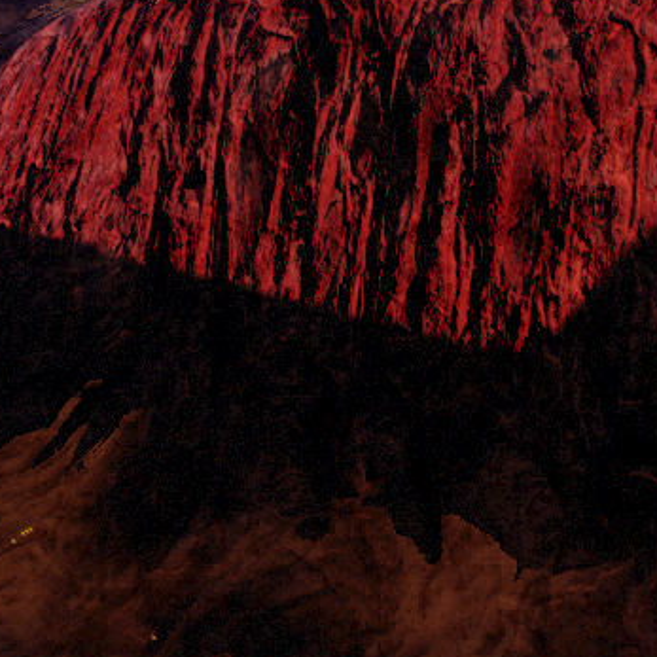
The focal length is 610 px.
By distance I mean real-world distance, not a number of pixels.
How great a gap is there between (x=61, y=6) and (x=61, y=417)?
8.42 meters

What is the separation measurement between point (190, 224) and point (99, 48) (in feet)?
9.32

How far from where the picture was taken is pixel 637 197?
4.00m

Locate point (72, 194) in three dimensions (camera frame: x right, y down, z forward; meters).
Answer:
(-2.55, -1.41, 6.61)

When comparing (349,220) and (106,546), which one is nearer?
(106,546)

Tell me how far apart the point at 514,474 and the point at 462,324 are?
117 centimetres

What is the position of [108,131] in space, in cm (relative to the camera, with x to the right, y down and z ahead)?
(-221, -207, 657)

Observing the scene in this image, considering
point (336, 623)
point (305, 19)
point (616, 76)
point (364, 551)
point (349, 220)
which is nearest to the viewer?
point (336, 623)

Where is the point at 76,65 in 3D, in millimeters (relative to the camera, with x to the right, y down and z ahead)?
(-2832, -3063, 7294)

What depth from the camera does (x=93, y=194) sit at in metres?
6.44

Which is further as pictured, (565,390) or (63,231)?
(63,231)

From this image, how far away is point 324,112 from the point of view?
17.4ft

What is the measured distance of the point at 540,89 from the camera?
14.5ft

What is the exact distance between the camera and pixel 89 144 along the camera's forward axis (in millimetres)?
6678

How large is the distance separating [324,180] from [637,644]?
13.0ft

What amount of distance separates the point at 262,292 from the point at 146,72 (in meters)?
2.82

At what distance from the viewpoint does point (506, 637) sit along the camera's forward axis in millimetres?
3168

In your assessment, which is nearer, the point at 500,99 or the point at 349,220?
the point at 500,99

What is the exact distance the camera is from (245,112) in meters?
5.59

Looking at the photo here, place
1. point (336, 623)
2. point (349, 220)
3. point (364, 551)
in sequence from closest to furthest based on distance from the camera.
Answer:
point (336, 623)
point (364, 551)
point (349, 220)

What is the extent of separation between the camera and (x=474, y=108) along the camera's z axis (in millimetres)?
4665

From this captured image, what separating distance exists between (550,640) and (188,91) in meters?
5.47

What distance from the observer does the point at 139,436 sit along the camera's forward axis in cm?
512
